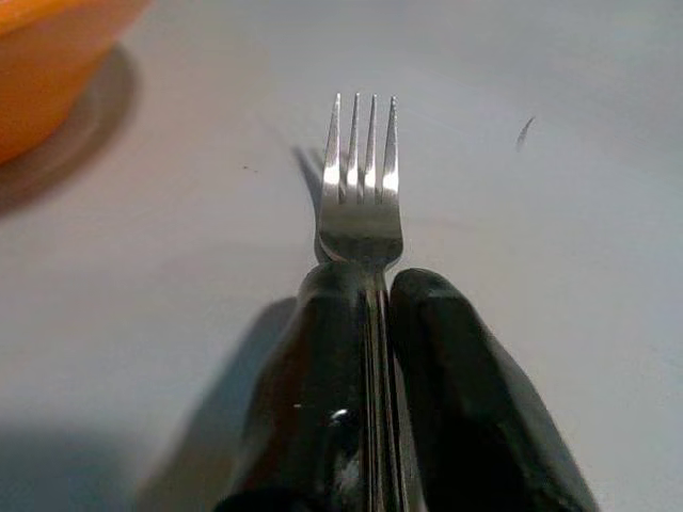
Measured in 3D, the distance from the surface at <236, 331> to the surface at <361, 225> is 1.9 inches.
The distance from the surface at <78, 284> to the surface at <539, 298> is 4.9 inches.
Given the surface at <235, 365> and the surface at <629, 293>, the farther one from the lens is the surface at <629, 293>.
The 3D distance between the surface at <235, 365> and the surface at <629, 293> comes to 4.5 inches.
